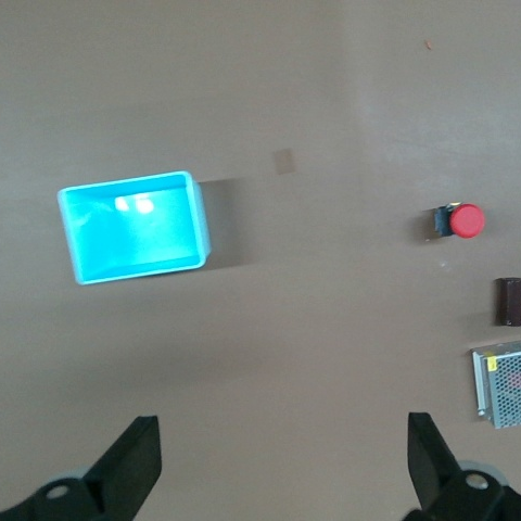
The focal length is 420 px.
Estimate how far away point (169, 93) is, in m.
0.516
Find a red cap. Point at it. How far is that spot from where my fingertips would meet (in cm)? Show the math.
Where the fingertips would meet: pixel (286, 424), depth ≈ 16.4 cm
Red cap: pixel (467, 221), depth ≈ 47.6 cm
Forward = object depth − fingertip depth = 47.6 − 16.4 = 31.2 cm
Right of the fingertips ≈ 18.6 cm
Down from the fingertips ≈ -11.1 cm
Straight-line distance = √(forward² + right² + down²) = √(31.2² + 18.6² + (-11.1)²) = 38.0 cm
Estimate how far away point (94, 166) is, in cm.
52.3
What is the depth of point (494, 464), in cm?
59.0
